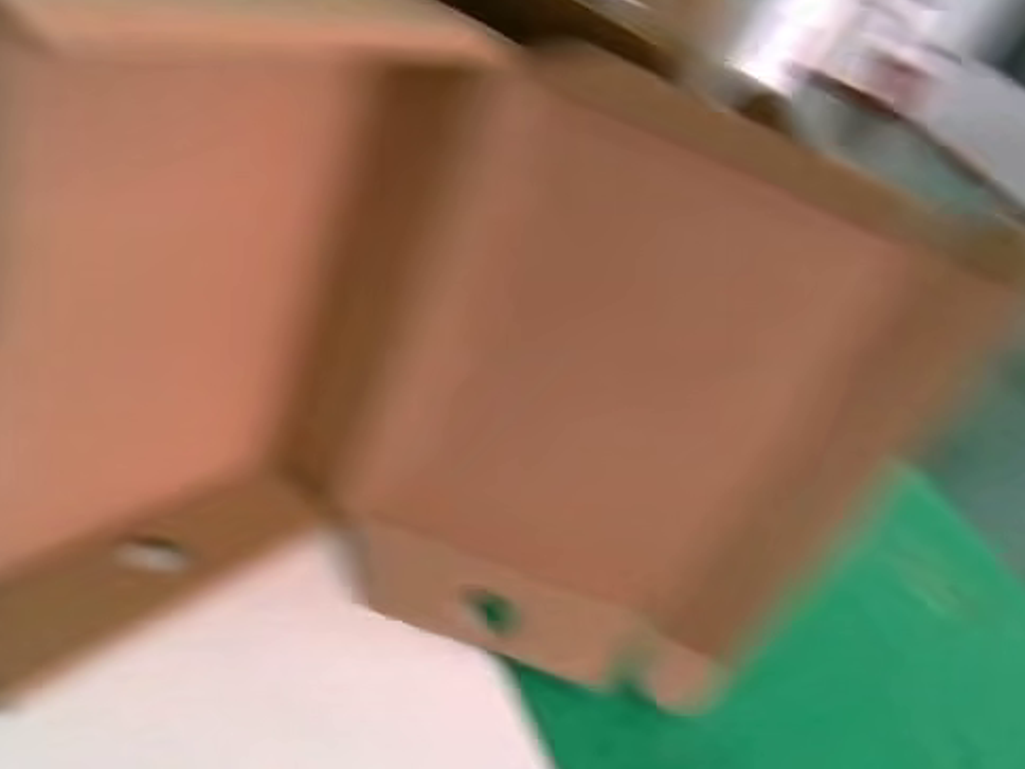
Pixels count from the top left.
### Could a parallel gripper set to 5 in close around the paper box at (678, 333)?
No

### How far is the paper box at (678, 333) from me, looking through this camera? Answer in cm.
34.1 cm

